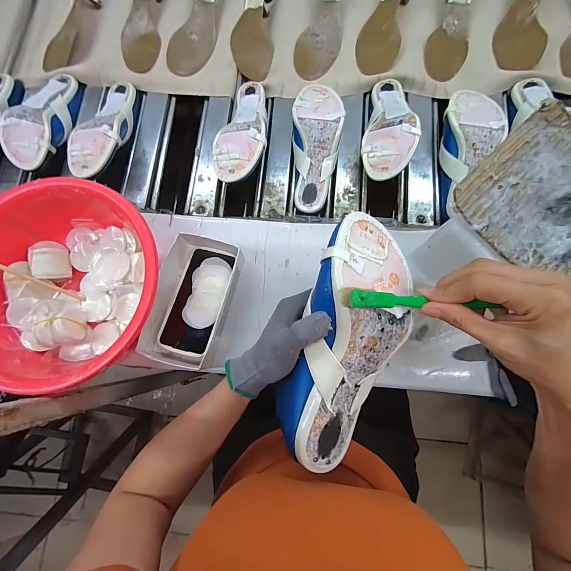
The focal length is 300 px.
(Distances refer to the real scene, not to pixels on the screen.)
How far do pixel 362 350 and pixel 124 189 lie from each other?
553 millimetres

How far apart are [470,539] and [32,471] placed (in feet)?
5.150

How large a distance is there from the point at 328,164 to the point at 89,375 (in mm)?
479

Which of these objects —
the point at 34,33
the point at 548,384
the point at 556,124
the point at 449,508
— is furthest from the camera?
the point at 449,508

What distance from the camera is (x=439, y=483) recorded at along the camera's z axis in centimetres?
118.5

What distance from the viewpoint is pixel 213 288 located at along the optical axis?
453 millimetres

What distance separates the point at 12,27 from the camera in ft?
2.275

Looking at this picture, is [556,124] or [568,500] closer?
[568,500]

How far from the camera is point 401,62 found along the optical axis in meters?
0.592

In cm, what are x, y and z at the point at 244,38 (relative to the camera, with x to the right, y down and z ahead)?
(-8.5, -50.9, 61.0)

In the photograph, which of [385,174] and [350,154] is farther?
[350,154]

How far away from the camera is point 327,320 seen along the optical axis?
0.812 ft

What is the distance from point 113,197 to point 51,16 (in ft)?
2.100

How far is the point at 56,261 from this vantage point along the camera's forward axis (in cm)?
46.8

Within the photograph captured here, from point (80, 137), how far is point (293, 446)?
60.5 cm

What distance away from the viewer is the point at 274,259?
0.491 metres

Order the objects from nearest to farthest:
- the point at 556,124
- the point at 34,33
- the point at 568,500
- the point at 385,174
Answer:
1. the point at 568,500
2. the point at 556,124
3. the point at 385,174
4. the point at 34,33

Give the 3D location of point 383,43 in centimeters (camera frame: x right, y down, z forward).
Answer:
(19.5, -48.5, 59.3)

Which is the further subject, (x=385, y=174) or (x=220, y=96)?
(x=220, y=96)

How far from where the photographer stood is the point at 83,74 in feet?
2.052

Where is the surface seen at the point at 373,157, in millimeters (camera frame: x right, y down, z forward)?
(148, -216, 501)

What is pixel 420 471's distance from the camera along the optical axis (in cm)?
123.2

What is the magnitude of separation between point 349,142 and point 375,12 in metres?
0.298
